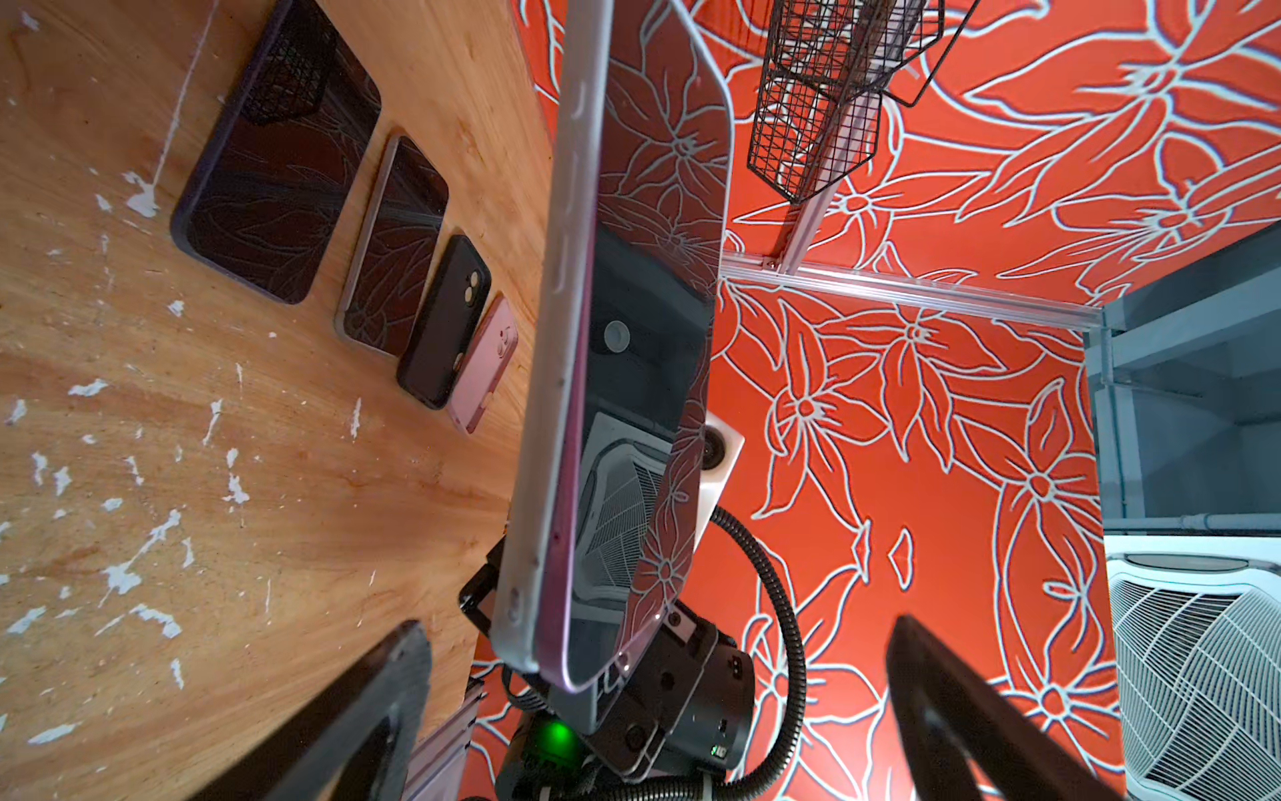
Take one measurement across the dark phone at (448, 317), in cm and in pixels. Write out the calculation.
Actual span: about 15.4 cm
Edge pixels: (417, 398), (475, 249)
Span in pixels = sqrt((475 - 417)^2 + (398 - 249)^2) = 160 px
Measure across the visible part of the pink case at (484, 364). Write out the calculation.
Actual span: about 15.6 cm
Edge pixels: (455, 424), (511, 310)
Span in pixels = sqrt((511 - 455)^2 + (424 - 310)^2) = 127 px
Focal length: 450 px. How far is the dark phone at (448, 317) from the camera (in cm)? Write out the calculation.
Distance = focal length * actual span / span in pixels = 450 * 15.4 / 160 = 43.3 cm
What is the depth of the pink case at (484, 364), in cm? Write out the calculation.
Distance = focal length * actual span / span in pixels = 450 * 15.6 / 127 = 55.3 cm
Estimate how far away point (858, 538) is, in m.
0.727
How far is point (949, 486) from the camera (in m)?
0.742
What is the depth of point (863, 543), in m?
0.724
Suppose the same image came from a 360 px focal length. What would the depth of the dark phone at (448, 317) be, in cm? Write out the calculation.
Distance = focal length * actual span / span in pixels = 360 * 15.4 / 160 = 34.6 cm
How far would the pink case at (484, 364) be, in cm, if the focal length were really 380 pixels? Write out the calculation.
Distance = focal length * actual span / span in pixels = 380 * 15.6 / 127 = 46.7 cm
